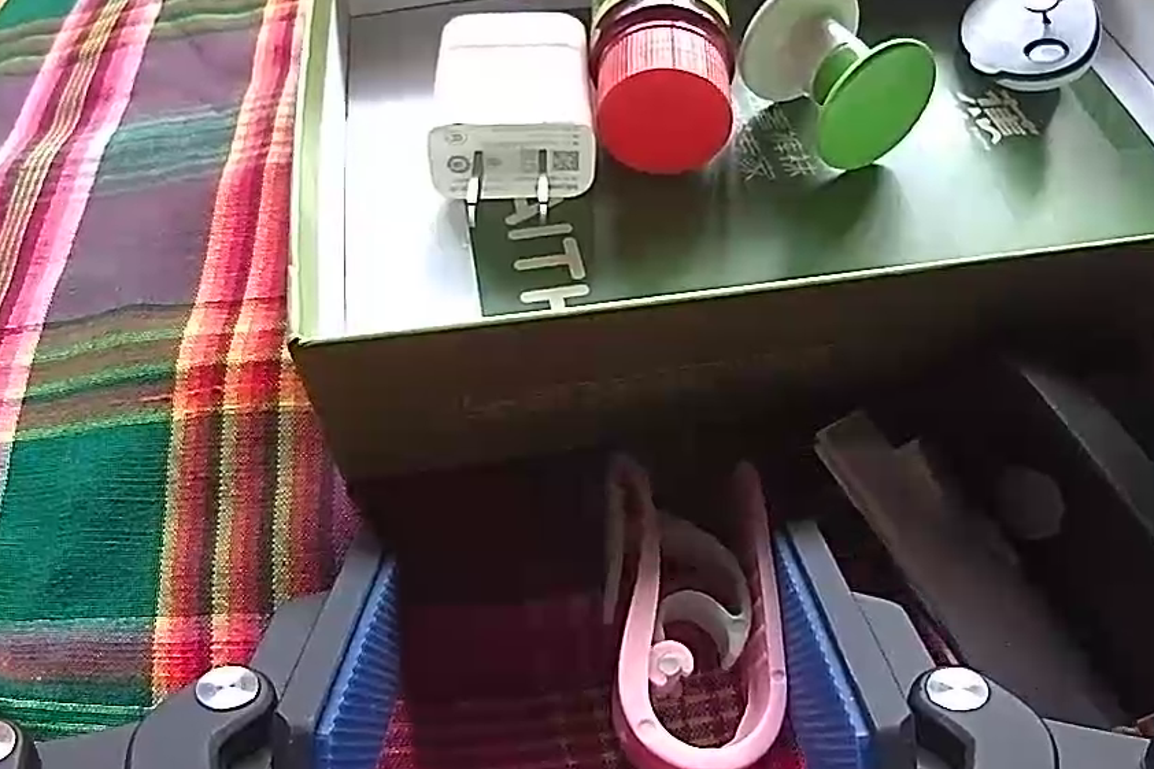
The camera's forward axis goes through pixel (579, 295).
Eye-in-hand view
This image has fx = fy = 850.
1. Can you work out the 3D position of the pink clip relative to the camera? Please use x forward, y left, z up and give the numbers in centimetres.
11.8, -2.4, -4.7
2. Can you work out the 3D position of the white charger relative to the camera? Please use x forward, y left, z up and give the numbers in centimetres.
16.1, 1.4, 4.0
